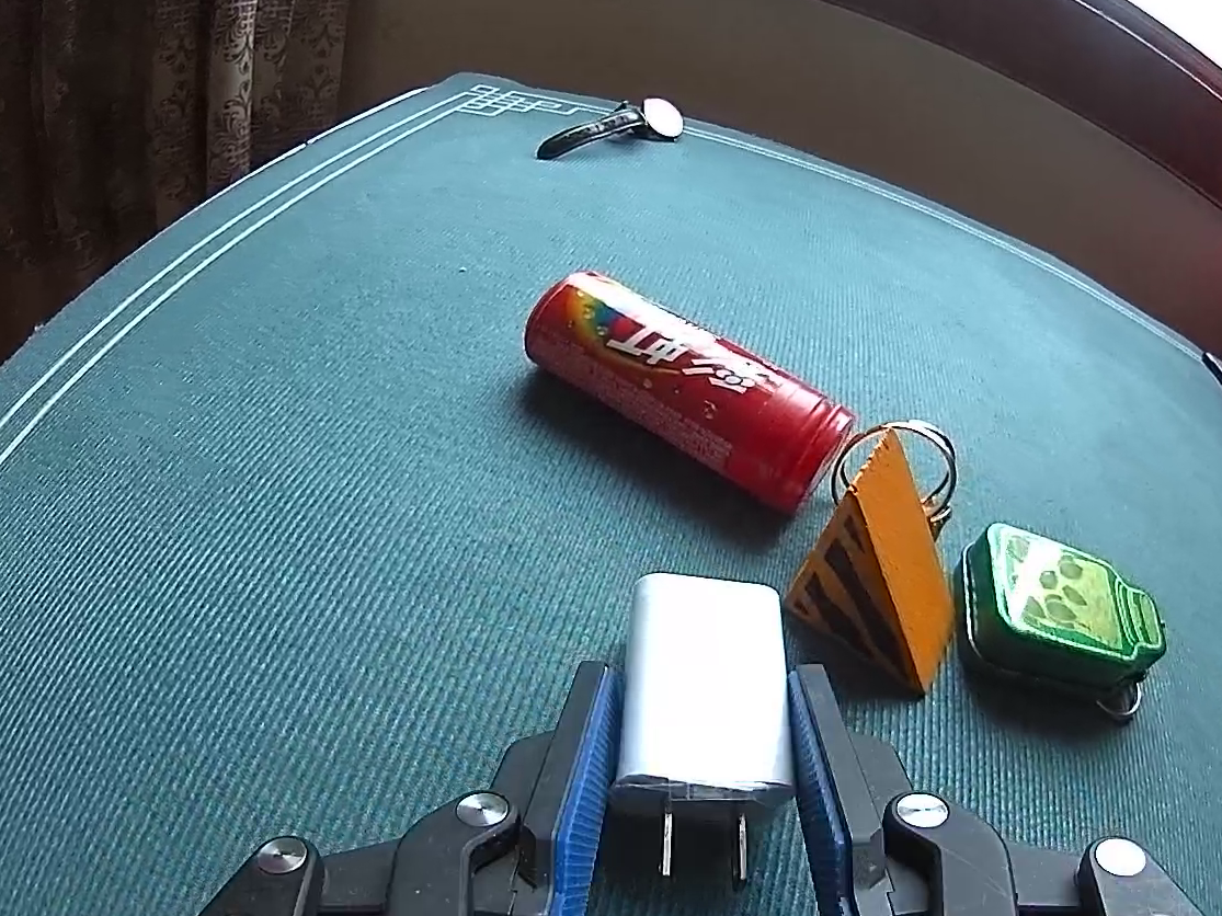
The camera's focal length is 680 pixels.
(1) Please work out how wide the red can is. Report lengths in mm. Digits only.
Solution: 31
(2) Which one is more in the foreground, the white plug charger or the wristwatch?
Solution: white plug charger
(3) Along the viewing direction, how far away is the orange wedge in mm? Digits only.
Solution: 137
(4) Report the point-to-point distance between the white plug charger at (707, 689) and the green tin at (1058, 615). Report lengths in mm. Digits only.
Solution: 100
